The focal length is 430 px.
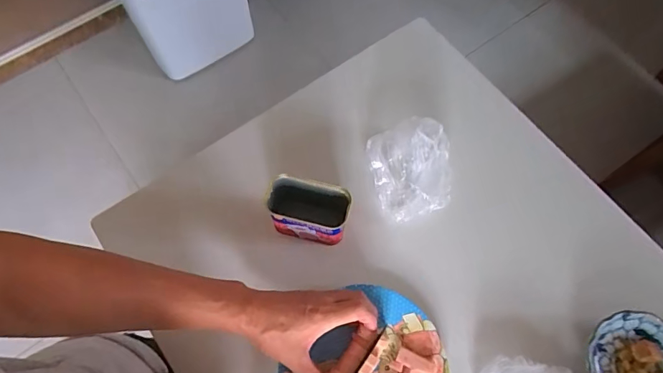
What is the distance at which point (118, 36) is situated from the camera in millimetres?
1503

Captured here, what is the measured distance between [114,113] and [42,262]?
4.524ft

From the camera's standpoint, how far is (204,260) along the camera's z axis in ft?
1.836

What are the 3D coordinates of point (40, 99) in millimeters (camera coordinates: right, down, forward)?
(-1002, -300, 1481)

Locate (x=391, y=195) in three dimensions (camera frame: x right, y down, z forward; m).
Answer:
(0.077, 0.012, 0.555)

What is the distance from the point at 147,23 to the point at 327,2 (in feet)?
2.276

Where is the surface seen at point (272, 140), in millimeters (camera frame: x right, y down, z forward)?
(-83, -65, 604)

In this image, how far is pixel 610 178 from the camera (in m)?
1.479

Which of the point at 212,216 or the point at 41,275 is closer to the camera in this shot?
the point at 41,275

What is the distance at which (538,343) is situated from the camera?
0.523 m

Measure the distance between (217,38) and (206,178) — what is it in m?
1.014

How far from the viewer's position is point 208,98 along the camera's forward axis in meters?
1.581

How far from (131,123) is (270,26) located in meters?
0.626

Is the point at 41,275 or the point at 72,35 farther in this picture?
the point at 72,35

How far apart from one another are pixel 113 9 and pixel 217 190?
1283mm

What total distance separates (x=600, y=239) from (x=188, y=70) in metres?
1.370

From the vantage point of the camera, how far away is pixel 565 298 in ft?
1.772

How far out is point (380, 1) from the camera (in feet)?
5.580

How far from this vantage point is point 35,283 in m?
0.330

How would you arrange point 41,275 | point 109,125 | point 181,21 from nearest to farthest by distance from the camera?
point 41,275
point 181,21
point 109,125

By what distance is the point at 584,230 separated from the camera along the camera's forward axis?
1.839 ft

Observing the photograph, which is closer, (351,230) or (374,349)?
(374,349)

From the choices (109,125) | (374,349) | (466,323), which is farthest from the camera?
(109,125)
